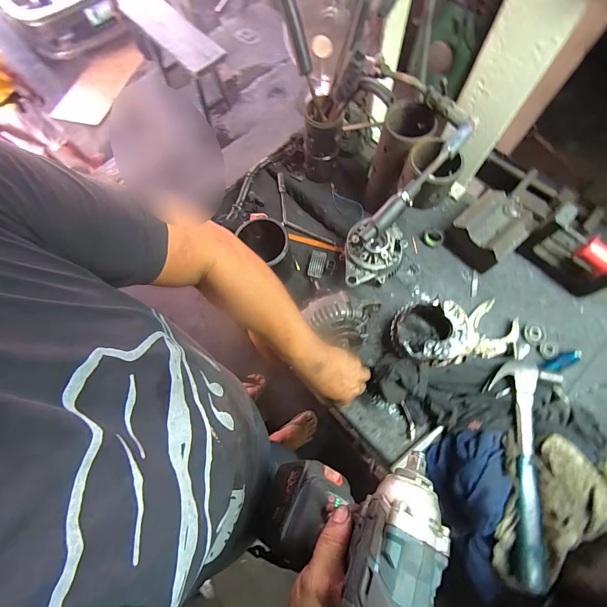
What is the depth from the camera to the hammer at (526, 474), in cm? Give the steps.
Edge pixels: (535, 364), (520, 588)
Physical size across the line of sight ≈ 37.0 cm
Apparent size = sqrt((535 - 520)^2 + (588 - 364)^2) = 225 px
Focal length ≈ 310 px
Depth = focal length * physical size / apparent size = 310 * 37.0 / 225 = 51.0 cm
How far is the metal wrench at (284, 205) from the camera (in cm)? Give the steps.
Edge pixels: (278, 172), (335, 246)
Physical size across the line of sight ≈ 22.3 cm
Apparent size = sqrt((335 - 278)^2 + (246 - 172)^2) = 93 px
Depth = focal length * physical size / apparent size = 310 * 22.3 / 93 = 74.3 cm
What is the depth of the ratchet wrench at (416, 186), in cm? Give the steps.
Edge pixels: (474, 122), (361, 241)
Physical size across the line of sight ≈ 25.8 cm
Apparent size = sqrt((474 - 361)^2 + (241 - 122)^2) = 164 px
Depth = focal length * physical size / apparent size = 310 * 25.8 / 164 = 48.8 cm
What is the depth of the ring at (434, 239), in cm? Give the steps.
Edge pixels: (421, 238), (443, 238)
Physical size across the line of sight ≈ 4.9 cm
Apparent size = 443 - 421 = 22 px
Depth = focal length * physical size / apparent size = 310 * 4.9 / 22 = 69.0 cm
